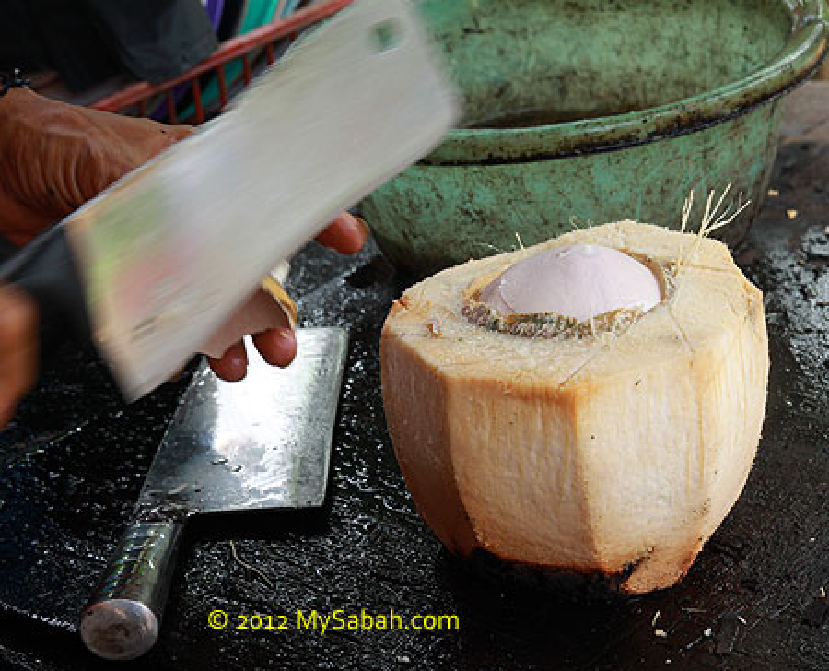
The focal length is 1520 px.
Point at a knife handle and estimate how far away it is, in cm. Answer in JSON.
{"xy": [131, 592], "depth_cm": 58.4}
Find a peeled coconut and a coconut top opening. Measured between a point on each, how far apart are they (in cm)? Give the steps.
Peeled coconut: at (581, 399), depth ~ 54.4 cm
Coconut top opening: at (573, 284), depth ~ 57.5 cm
Offset across the image ~ 4.2 cm
Depth offset = 57.5 - 54.4 = 3.1 cm
Distance = sqrt(offset across the image**2 + depth offset**2) = sqrt(4.2**2 + 3.1**2) = 5.2 cm
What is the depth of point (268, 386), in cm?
72.5
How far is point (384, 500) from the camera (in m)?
0.664
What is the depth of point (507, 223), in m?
0.760
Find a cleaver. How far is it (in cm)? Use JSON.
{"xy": [220, 476], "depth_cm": 66.8}
